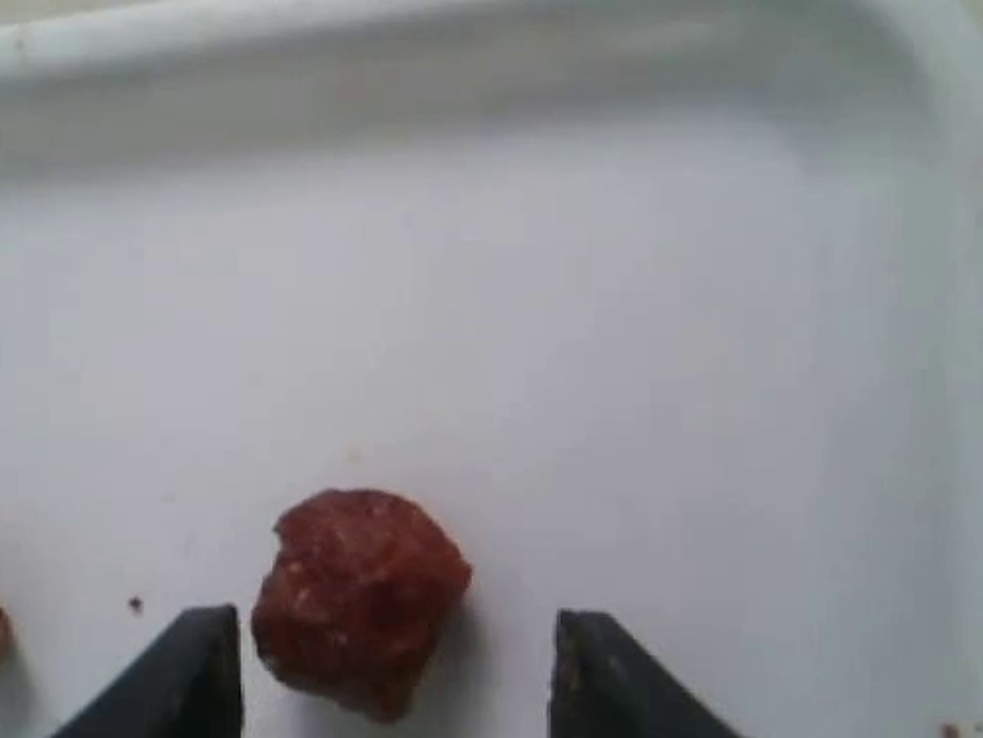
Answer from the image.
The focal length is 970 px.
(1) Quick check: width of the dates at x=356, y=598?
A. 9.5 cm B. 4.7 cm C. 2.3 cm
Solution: C.
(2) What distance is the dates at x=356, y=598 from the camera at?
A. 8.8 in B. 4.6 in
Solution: B.
